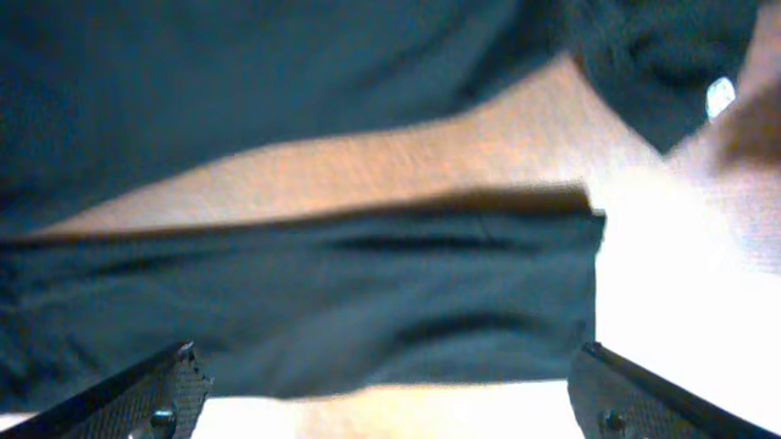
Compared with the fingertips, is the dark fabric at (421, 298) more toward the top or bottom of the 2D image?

top

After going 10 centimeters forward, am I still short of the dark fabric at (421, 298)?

yes

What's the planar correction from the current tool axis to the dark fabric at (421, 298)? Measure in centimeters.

right: 2.2 centimeters, down: 8.4 centimeters

